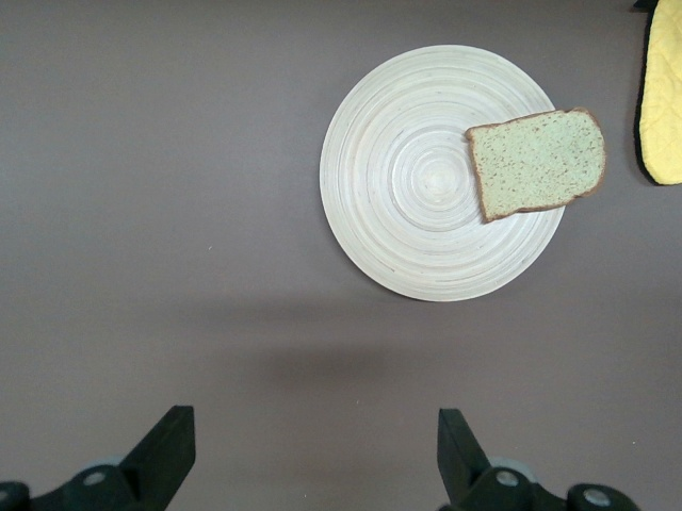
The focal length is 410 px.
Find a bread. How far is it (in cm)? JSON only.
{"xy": [536, 162], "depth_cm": 47.6}
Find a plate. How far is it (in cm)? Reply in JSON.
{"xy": [396, 175], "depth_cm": 51.4}
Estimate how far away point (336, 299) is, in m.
0.538
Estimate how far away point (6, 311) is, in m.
0.526
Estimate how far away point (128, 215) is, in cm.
51.7
